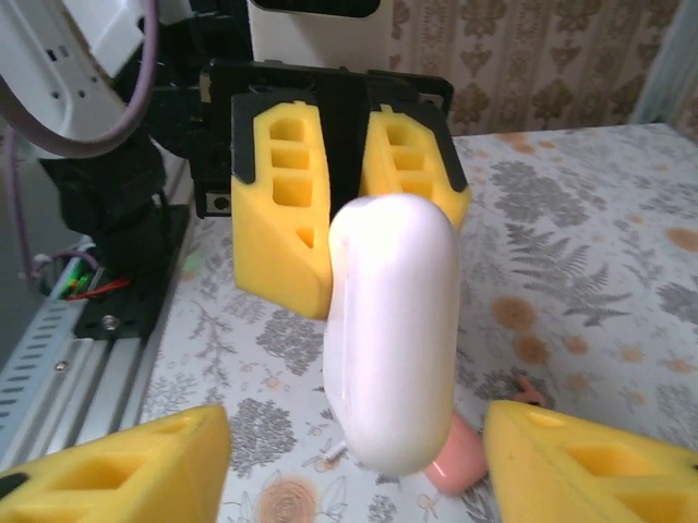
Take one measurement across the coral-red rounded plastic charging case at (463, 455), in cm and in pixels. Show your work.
Real size ≈ 4.4 cm
Edges: (444, 492), (476, 433)
Size in the image = √((476 − 444)² + (492 − 433)²) = 67 px
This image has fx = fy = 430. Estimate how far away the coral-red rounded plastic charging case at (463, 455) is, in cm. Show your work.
Depth = focal length × real size / size in the image = 430 × 4.4 / 67 = 28.2 cm
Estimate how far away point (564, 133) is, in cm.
65.7
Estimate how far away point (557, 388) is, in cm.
33.4
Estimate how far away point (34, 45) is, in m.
0.29
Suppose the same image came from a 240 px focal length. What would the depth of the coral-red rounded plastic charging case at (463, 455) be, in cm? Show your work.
Depth = focal length × real size / size in the image = 240 × 4.4 / 67 = 15.8 cm
